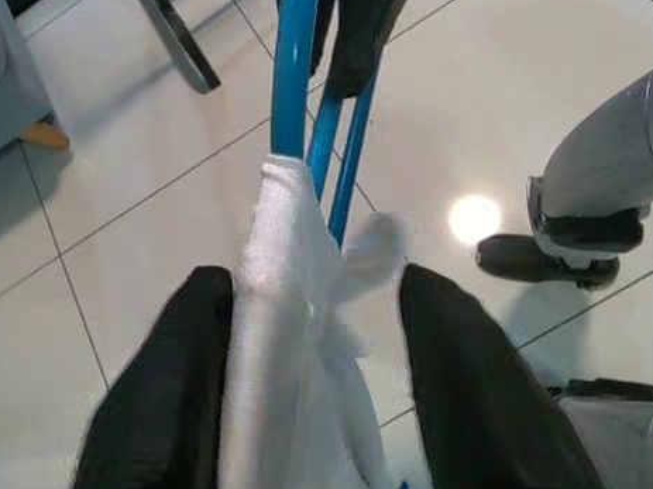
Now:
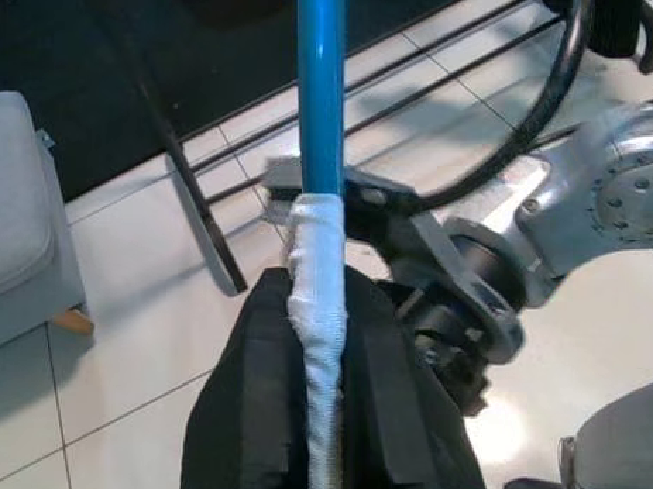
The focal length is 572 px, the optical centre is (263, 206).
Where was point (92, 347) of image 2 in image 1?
[70, 161]
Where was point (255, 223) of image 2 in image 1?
[221, 13]
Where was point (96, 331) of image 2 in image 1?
[72, 145]
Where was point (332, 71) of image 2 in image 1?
moved
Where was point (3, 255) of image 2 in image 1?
out of view
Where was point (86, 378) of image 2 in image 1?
[70, 190]
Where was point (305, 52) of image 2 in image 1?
moved
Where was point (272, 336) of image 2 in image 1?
on the gripper
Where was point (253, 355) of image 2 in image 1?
on the gripper
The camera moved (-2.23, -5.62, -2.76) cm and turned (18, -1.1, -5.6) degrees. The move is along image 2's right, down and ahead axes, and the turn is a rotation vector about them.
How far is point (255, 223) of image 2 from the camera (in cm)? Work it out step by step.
In image 1: (221, 13)
Lens distortion: small
Corrected for the turn = (221, 13) rotated by (-18, 1.1, 5.6) degrees = (244, 197)
Disparity in y = 197 - 223 = -26 px
Pixels from centre = 197 - 206 = -9 px
Depth = (focal length × move down - pixels from centre × move ahead) / disparity = (572 × (-5.62) - (-9) × (-2.76)) / (-26) = (-3214.64 - 24.84) / (-26) = -3239.48 / (-26) = 124.6 cm
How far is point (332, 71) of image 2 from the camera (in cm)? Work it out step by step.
In image 1: it moved, so can't triangulate
Depth by eye ≈ 9.0 cm
